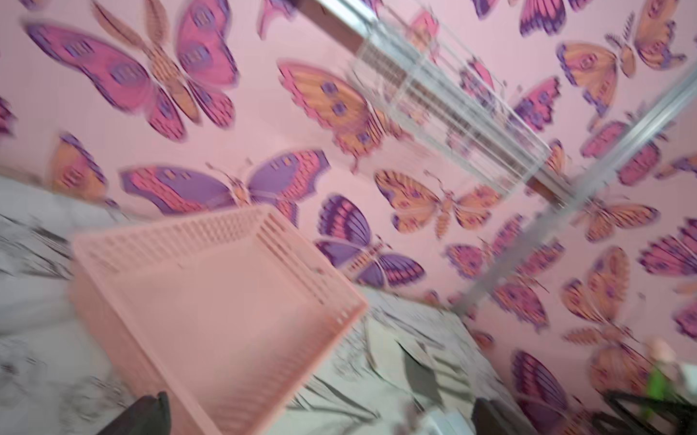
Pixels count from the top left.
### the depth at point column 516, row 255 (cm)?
91.3

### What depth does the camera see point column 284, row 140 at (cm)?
51.8

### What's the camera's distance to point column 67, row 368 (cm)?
27.9

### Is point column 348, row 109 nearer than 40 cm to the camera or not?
No

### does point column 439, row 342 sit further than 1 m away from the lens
No

